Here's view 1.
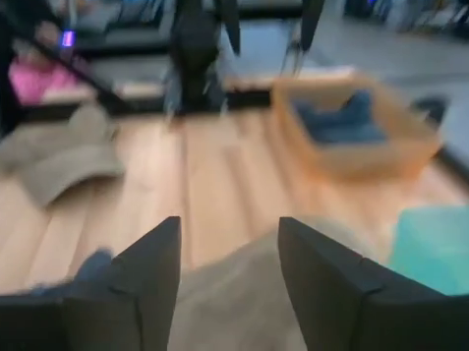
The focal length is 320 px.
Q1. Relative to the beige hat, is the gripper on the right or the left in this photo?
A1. right

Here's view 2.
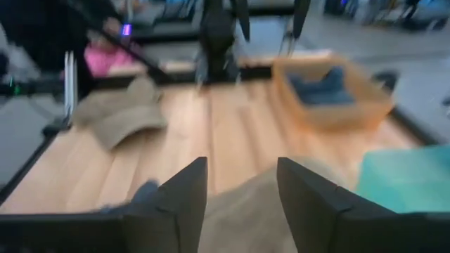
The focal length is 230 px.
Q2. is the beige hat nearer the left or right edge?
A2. left

